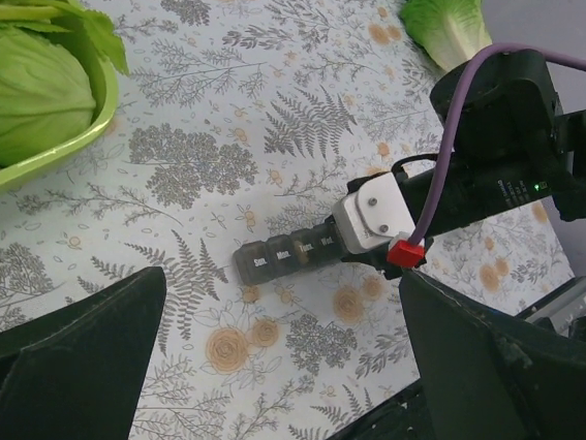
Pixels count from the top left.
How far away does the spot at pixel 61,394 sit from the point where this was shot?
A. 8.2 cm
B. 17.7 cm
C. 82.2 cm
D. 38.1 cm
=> A. 8.2 cm
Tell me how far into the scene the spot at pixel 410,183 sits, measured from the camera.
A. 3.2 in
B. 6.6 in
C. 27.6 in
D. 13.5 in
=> D. 13.5 in
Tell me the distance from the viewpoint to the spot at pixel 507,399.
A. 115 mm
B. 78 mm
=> B. 78 mm
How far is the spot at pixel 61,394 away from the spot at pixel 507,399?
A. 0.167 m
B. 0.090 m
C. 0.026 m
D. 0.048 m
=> B. 0.090 m
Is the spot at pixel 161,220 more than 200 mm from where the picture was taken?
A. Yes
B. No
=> A. Yes
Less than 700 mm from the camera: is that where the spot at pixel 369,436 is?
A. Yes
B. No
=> A. Yes
